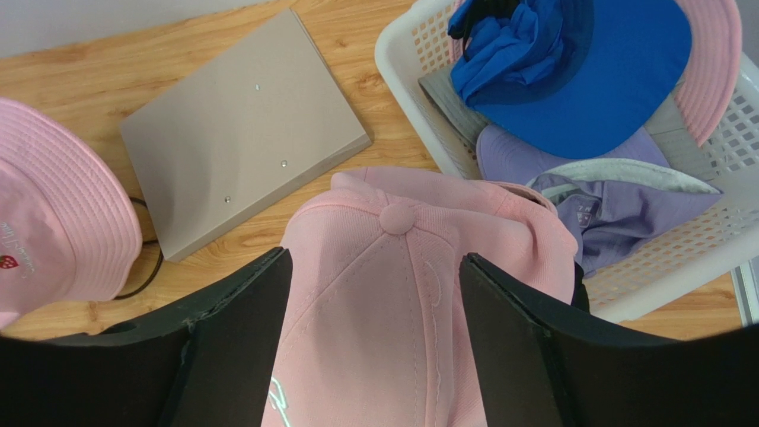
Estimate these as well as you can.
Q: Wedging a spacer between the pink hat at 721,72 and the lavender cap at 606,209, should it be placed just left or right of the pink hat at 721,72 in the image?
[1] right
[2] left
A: [2] left
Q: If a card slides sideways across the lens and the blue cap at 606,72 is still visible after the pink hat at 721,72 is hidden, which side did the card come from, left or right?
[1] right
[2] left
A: [1] right
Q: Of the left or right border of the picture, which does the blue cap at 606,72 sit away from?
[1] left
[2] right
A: [1] left
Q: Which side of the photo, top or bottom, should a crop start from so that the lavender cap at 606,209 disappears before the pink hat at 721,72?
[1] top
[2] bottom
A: [2] bottom
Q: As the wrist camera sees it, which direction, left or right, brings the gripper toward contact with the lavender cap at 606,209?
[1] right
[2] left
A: [1] right
